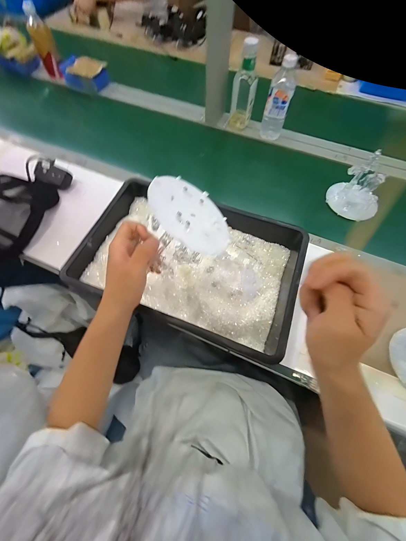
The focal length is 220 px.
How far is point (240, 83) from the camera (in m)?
0.630
